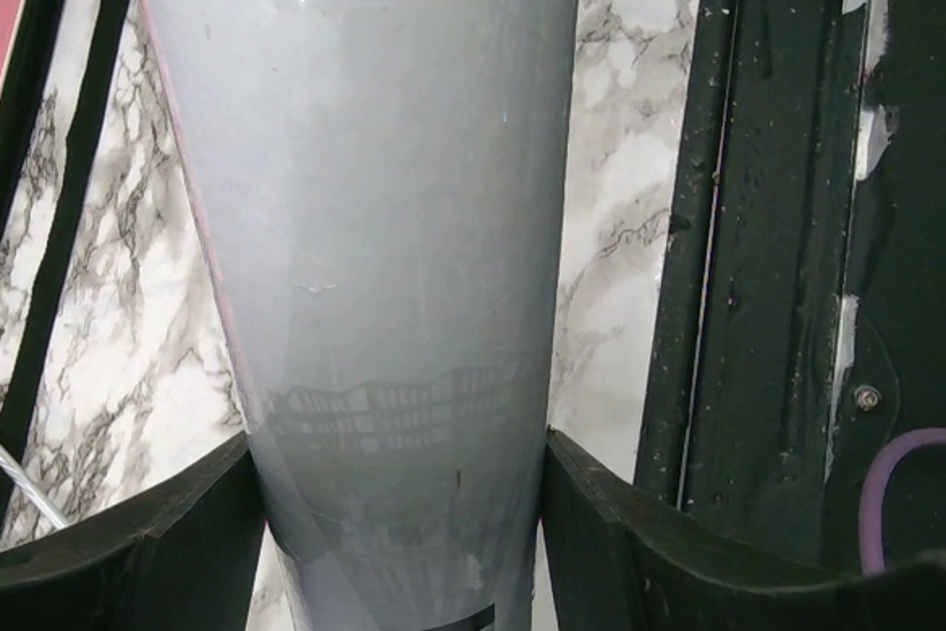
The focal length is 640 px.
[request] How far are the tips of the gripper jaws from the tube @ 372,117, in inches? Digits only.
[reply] 3.3
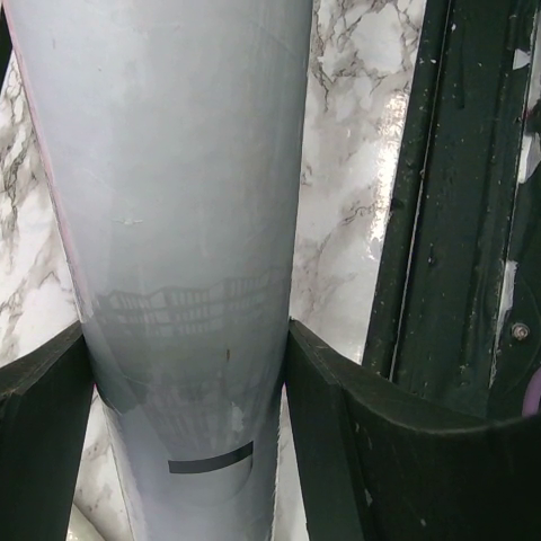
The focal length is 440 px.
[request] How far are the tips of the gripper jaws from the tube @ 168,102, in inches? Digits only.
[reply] 3.4
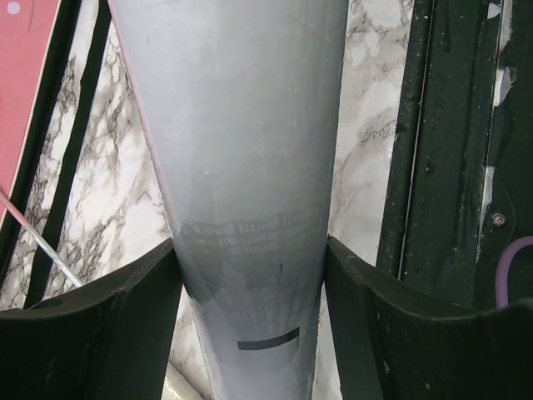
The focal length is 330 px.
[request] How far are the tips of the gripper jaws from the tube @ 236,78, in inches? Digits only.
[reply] 3.3
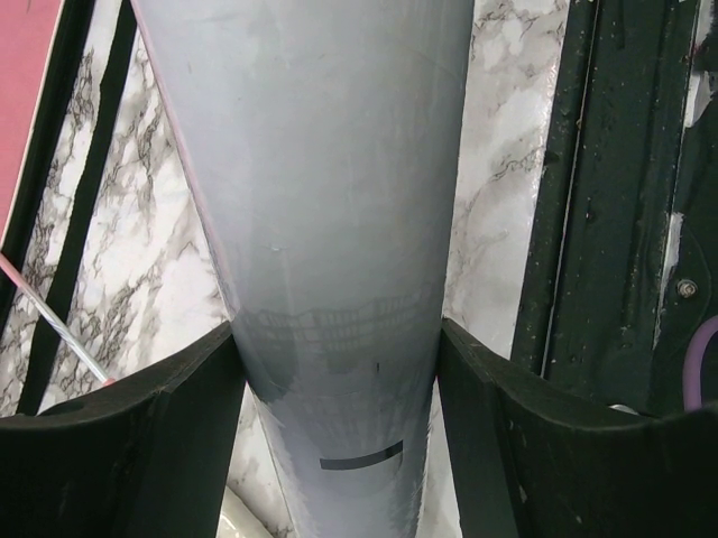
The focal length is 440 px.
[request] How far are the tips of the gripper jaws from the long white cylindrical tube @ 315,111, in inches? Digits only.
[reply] 3.5
